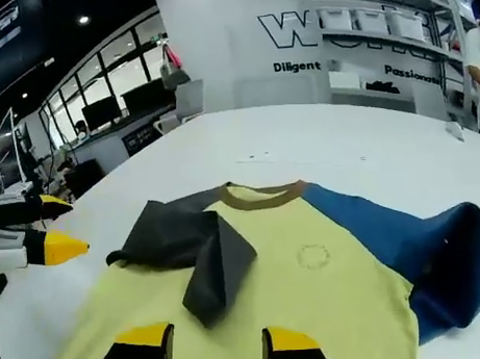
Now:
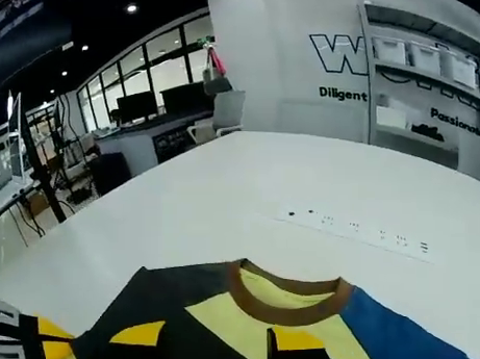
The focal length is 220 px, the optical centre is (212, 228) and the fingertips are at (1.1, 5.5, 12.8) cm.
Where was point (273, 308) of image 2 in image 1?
[253, 202]
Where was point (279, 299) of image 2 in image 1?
[257, 196]
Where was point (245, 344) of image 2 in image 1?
[236, 224]
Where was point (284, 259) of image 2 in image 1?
[257, 179]
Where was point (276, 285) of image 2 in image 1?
[254, 191]
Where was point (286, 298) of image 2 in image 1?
[262, 195]
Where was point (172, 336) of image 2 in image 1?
[179, 237]
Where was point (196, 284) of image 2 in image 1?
[196, 200]
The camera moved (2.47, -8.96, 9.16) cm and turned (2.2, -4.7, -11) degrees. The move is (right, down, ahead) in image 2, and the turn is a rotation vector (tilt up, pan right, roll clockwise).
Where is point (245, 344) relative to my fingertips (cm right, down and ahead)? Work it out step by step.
Match in image 1: (236, 224)
Lens distortion: too large to triangulate
Estimated depth ≈ 17.6 cm
Right of the camera ≈ 2.9 cm
Down from the camera ≈ 10.5 cm
From the fingertips = (right, down, depth) − fingertips = (2.9, 10.5, 17.6) − (1.1, 5.5, 12.8) = (1.8, 5.0, 4.8) cm
Would the fingertips close on that exact spot? no
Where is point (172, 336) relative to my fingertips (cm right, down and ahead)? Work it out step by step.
Match in image 1: (179, 237)
Lens distortion: too large to triangulate
Estimated depth ≈ 19.1 cm
Right of the camera ≈ -3.9 cm
Down from the camera ≈ 10.4 cm
From the fingertips = (right, down, depth) − fingertips = (-3.9, 10.4, 19.1) − (1.1, 5.5, 12.8) = (-5.0, 4.9, 6.3) cm
Would the fingertips close on that exact spot? no
